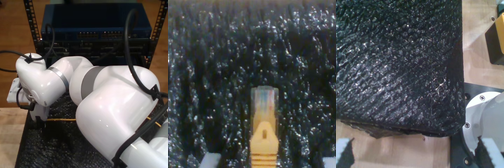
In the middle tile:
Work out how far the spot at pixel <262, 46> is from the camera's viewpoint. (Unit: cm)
about 13.3 cm

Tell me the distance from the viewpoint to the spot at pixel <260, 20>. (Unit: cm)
about 12.9 cm

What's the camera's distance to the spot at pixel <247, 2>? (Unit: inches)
about 5.1 in

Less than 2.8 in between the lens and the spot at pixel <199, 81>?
no

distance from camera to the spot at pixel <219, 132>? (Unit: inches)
about 5.7 in

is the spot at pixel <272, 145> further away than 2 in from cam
yes

